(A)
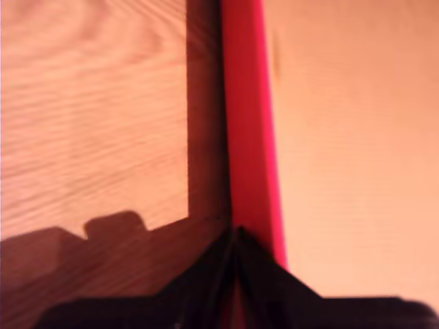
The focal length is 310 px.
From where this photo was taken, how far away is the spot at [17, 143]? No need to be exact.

11cm

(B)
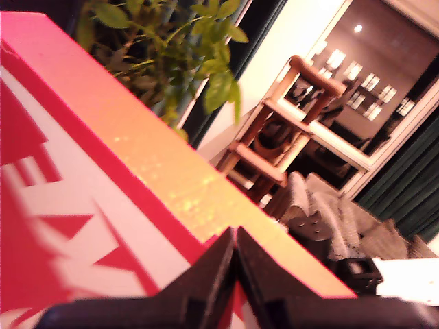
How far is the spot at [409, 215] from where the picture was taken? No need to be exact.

288cm

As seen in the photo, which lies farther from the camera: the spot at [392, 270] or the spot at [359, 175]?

The spot at [359, 175]

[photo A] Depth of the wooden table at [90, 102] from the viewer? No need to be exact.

13cm

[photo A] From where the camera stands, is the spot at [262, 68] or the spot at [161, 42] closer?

The spot at [262, 68]

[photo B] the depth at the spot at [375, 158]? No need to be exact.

302cm

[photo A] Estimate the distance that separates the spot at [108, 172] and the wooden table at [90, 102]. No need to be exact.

3cm

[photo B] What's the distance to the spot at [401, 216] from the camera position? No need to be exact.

293cm

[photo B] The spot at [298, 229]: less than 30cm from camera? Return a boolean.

False

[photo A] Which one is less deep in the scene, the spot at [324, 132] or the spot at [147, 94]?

The spot at [147, 94]

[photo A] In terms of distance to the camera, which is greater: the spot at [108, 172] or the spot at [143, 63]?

The spot at [143, 63]

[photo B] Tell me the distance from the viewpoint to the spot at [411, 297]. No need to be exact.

42cm

